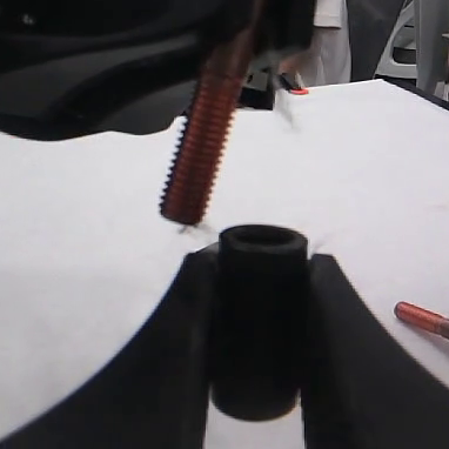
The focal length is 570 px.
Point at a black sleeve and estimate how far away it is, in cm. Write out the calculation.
Pixel: (262, 334)
Endpoints: (256, 421), (263, 225)
Apparent size = sqrt((263 - 256)^2 + (421 - 225)^2) = 196 px
Real size ≈ 3.6 cm
Depth = focal length * real size / apparent size = 570 * 3.6 / 196 = 10.5 cm
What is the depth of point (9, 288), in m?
0.335
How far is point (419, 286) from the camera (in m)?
0.337
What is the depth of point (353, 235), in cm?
38.8
